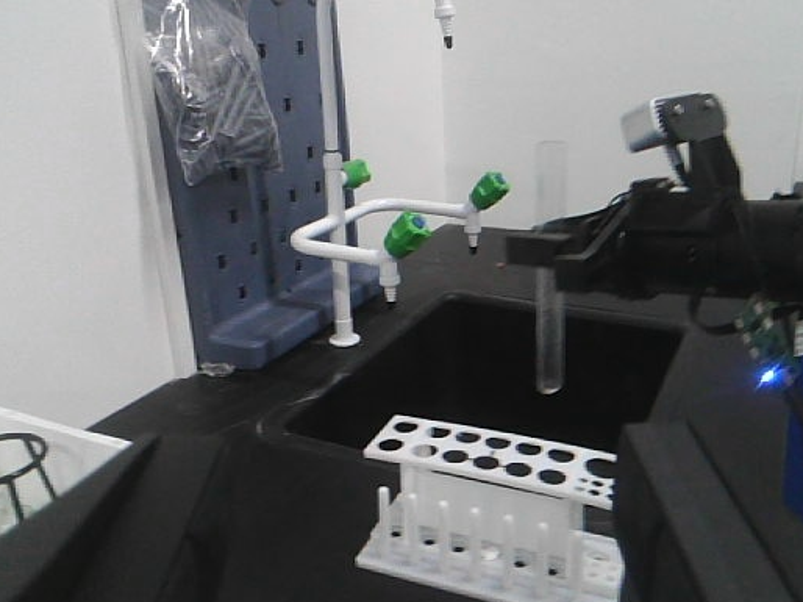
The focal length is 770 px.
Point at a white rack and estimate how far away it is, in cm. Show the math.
Position in the image: (483, 523)
Edges: (476, 596), (511, 433)
Apparent span = √((511 - 476)² + (596 - 433)²) = 167 px
Real span ≈ 13.6 cm
Depth = focal length × real span / apparent span = 770 × 13.6 / 167 = 62.7 cm
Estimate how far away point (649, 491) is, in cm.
10.5
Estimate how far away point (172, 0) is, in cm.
91.8
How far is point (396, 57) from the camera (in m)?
1.495
